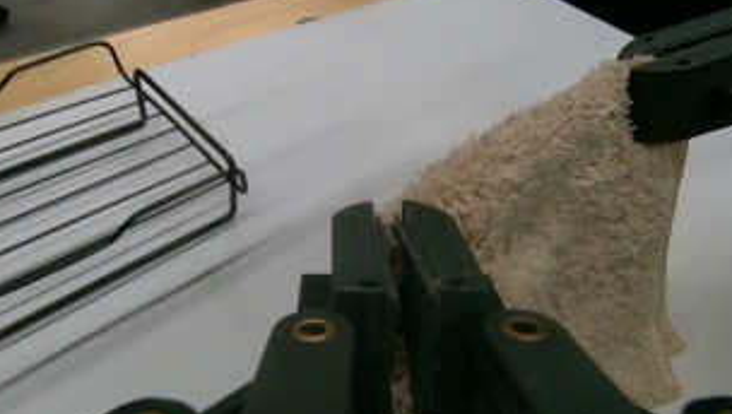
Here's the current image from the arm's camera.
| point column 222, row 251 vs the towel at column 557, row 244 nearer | the towel at column 557, row 244 |
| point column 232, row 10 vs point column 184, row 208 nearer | point column 184, row 208 |
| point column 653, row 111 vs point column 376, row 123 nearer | point column 653, row 111 |
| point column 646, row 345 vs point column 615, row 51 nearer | point column 646, row 345 |
